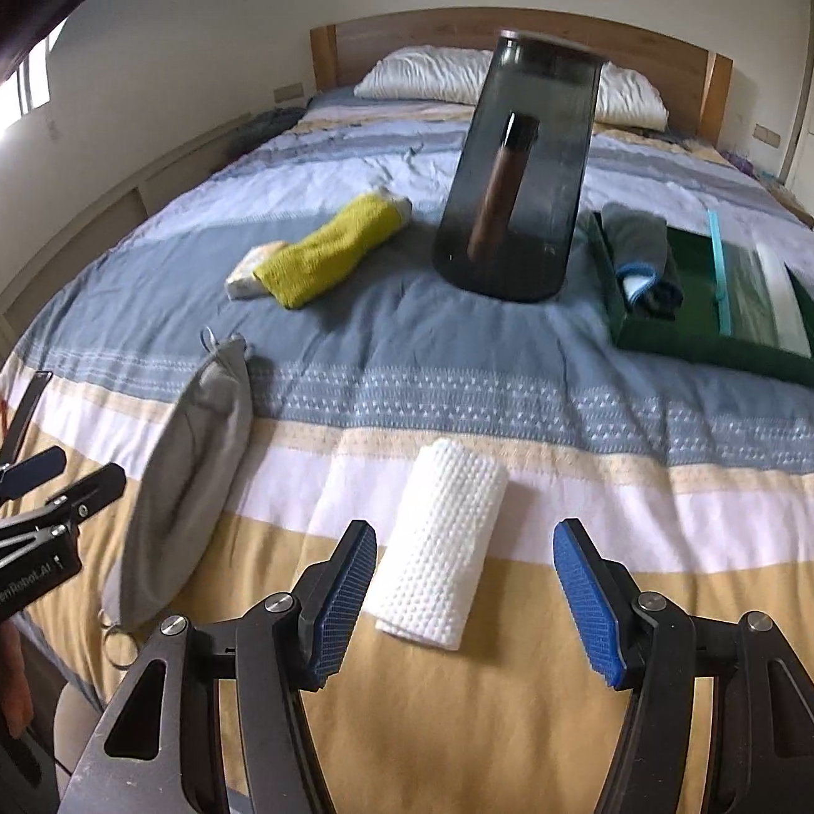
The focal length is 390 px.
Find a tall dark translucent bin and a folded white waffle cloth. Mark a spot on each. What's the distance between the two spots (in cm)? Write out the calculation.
Tall dark translucent bin: pixel (521, 170), depth ≈ 21.7 cm
Folded white waffle cloth: pixel (440, 545), depth ≈ 18.2 cm
Difference across the image ≈ 23.4 cm
Depth difference = 21.7 − 18.2 = 3.5 cm
Distance = √(difference across the image² + depth difference²) = √(23.4² + 3.5²) = 23.7 cm
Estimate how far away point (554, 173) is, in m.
0.248
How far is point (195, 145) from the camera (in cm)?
105.8
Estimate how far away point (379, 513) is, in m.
0.215
